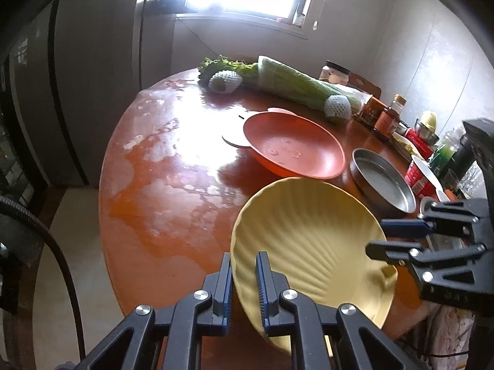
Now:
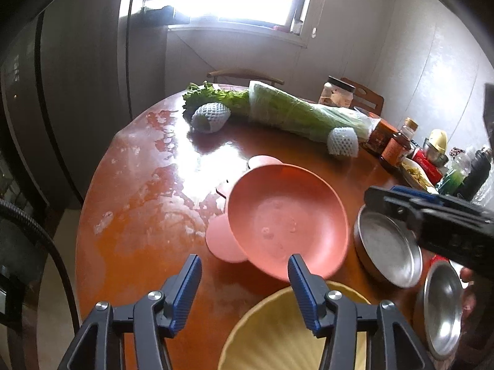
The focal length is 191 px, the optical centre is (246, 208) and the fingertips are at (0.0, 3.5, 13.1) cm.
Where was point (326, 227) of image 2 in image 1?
[326, 158]
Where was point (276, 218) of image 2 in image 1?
[282, 147]
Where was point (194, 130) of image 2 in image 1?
[210, 91]
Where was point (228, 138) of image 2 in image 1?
[239, 98]
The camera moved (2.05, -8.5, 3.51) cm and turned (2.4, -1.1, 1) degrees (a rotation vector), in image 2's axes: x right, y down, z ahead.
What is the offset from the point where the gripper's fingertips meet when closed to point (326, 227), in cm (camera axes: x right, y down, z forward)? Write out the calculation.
Match in image 1: (326, 158)
Lens distortion: too large to triangulate
Estimated depth ≈ 20.5 cm
Right of the camera ≈ 9.2 cm
Down from the camera ≈ 2.1 cm
From the fingertips = (right, down, depth) - fingertips = (9.2, 2.1, 20.5) - (0.0, 3.5, 13.1) = (9.2, -1.4, 7.4) cm
If I closed now, would that point be between the fingertips? no
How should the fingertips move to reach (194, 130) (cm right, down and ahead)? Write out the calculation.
Match in image 1: (210, 91)
Lens distortion: too large to triangulate
Estimated depth ≈ 30.9 cm
Right of the camera ≈ -9.2 cm
Down from the camera ≈ -13.9 cm
From the fingertips = (right, down, depth) - fingertips = (-9.2, -13.9, 30.9) - (0.0, 3.5, 13.1) = (-9.2, -17.4, 17.8) cm
If I closed now, would that point be between the fingertips? no
